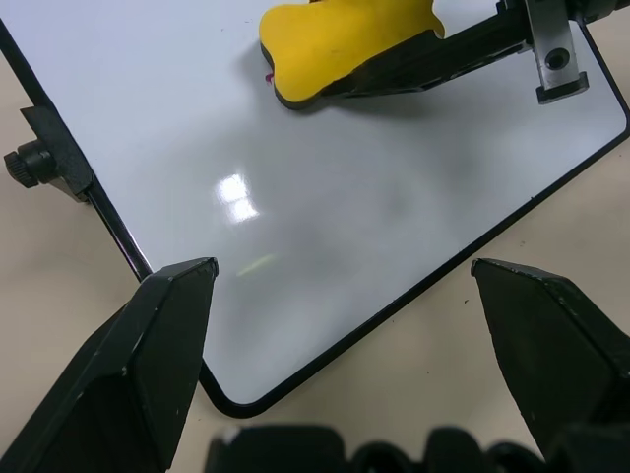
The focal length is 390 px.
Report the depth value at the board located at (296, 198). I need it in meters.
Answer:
approx. 0.152 meters
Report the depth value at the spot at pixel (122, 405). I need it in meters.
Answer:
approx. 0.060 meters
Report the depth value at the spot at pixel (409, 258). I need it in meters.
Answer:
approx. 0.164 meters
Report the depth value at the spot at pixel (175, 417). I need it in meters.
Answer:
approx. 0.074 meters
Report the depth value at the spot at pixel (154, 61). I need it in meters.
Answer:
approx. 0.142 meters
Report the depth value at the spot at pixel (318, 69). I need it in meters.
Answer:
approx. 0.146 meters
